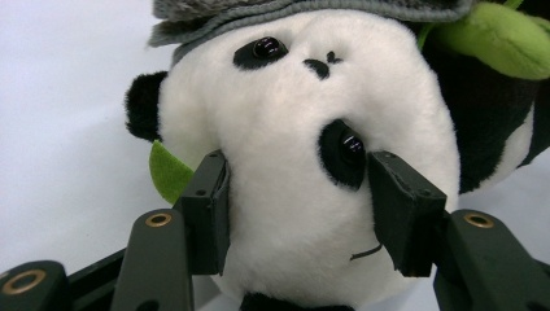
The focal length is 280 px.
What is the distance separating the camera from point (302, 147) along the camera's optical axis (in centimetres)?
9.7

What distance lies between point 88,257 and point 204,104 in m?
0.097

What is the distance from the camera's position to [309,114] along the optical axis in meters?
0.099

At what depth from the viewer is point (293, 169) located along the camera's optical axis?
0.319ft

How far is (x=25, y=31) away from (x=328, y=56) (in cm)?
24.6

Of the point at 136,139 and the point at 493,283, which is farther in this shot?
the point at 136,139

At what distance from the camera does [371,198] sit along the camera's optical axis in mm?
89

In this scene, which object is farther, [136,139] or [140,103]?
[136,139]

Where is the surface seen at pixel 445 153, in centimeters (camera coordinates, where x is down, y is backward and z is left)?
(-0.1, -9.2, -5.6)

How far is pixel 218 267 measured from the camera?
0.243ft

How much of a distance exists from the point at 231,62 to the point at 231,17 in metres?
0.027

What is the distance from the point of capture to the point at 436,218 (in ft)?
0.219

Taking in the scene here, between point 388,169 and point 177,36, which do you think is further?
point 177,36

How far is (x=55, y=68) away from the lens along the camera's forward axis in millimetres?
201

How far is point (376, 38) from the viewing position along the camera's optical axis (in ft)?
0.345

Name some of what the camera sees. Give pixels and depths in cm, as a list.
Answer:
- green leaf [170,171]: 10.2 cm

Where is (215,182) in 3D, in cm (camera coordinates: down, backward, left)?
(0.7, -7.7, 1.6)

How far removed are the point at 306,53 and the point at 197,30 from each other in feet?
0.174
